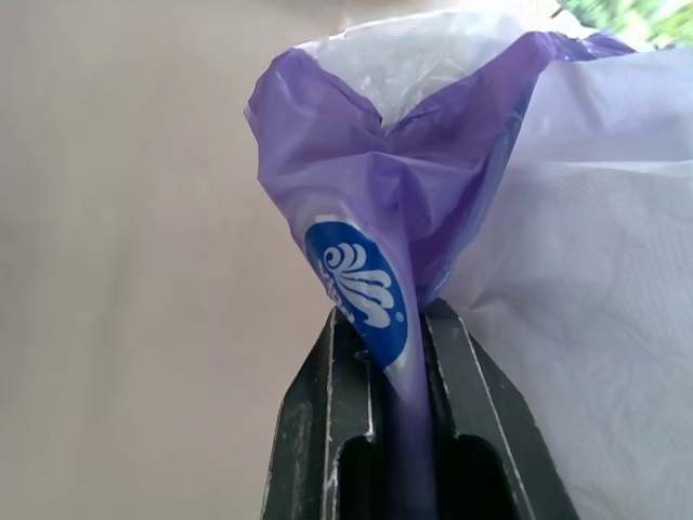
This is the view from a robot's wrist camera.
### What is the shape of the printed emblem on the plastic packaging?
Oval

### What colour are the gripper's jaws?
Black

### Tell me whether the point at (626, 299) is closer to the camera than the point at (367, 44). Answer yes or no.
yes

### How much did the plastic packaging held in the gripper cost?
The photo can't tell us its price.

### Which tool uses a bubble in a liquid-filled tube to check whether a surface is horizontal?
A spirit level

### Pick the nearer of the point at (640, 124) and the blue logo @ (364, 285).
the blue logo @ (364, 285)

